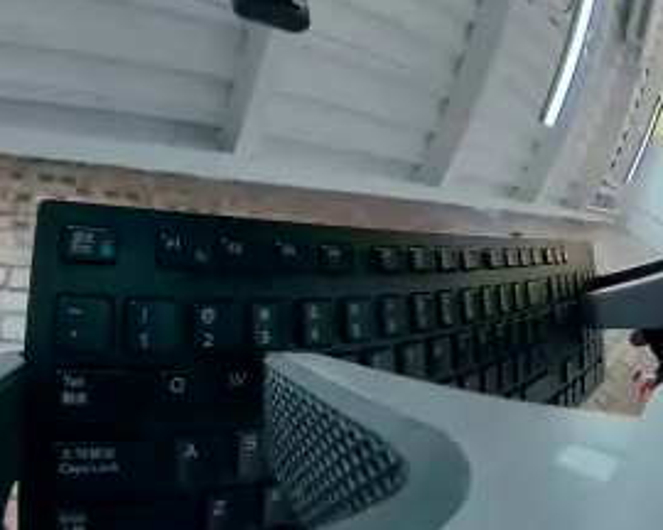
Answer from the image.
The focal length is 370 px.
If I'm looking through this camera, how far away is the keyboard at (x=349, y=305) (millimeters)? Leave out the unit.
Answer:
132
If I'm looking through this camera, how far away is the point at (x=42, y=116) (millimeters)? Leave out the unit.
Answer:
1076
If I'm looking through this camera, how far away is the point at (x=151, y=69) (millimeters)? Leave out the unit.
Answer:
1252
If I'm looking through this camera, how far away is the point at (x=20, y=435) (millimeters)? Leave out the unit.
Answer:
68
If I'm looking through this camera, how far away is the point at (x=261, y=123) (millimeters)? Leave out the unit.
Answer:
1534
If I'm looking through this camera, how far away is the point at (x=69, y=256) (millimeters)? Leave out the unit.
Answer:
79
